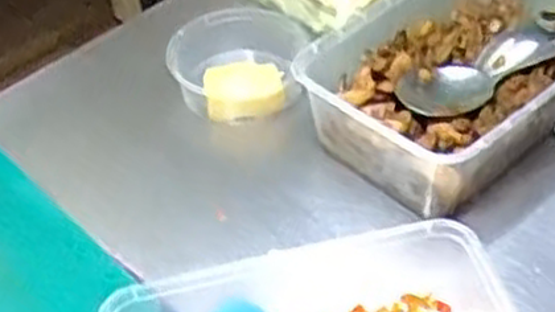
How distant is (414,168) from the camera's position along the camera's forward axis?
0.65 metres

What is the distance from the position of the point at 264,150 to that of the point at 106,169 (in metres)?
0.13

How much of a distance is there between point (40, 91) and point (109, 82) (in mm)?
60

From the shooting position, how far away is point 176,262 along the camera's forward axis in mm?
674

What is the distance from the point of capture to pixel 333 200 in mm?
702

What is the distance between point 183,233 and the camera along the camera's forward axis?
0.70 meters

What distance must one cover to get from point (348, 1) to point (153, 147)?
0.21m

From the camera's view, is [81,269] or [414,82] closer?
[81,269]

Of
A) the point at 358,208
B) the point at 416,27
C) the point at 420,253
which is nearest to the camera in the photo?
the point at 420,253

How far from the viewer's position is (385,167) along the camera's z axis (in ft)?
2.25

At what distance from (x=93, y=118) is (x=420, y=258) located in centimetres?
33.3

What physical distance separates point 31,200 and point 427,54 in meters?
0.32

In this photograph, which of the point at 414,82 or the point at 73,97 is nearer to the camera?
the point at 414,82

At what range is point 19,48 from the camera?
2.23 metres

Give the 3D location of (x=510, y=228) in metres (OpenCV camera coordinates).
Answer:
(0.163, 0.051, 0.676)

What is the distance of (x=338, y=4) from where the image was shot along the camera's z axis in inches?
32.13

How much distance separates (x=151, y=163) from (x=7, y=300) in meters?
0.19

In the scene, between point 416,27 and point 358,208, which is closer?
point 358,208

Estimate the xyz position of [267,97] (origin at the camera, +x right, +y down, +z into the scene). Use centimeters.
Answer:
(-0.8, -4.6, 75.1)

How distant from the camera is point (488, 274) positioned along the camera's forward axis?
0.58m

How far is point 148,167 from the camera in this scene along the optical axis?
0.76m

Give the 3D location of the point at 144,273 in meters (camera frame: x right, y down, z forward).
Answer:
(-0.093, 0.082, 0.667)

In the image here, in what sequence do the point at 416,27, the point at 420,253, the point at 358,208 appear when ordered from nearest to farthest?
the point at 420,253 → the point at 358,208 → the point at 416,27
